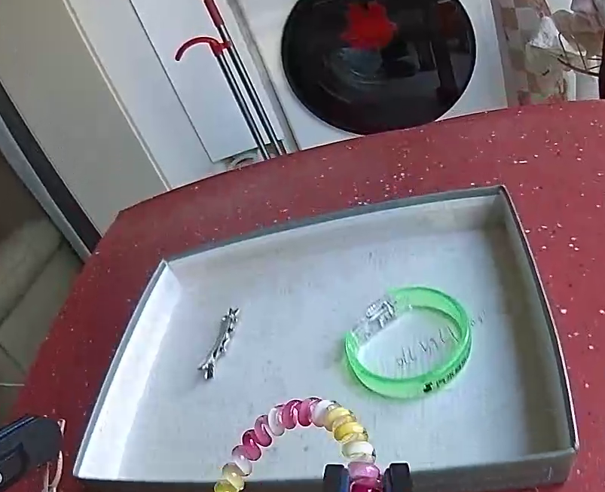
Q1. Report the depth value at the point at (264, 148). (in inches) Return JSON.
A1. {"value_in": 44.6}

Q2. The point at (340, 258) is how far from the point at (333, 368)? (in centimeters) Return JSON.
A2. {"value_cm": 10.6}

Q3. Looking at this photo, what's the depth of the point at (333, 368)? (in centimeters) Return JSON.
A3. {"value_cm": 27.6}

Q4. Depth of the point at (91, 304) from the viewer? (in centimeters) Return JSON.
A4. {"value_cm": 47.9}

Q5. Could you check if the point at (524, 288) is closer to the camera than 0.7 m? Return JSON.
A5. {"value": true}

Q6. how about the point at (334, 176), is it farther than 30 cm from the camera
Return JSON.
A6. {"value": true}

